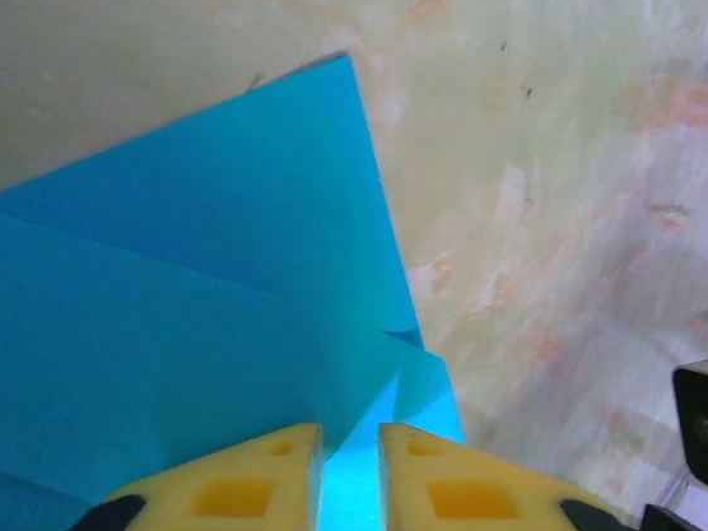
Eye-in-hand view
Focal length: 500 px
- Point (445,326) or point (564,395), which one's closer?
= point (445,326)
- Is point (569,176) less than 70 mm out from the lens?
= no
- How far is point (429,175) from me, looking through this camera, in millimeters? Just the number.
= 103
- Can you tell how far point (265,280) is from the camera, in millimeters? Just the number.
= 79
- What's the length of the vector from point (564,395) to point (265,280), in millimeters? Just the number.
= 164
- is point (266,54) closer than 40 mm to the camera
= no
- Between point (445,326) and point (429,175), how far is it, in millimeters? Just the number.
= 39
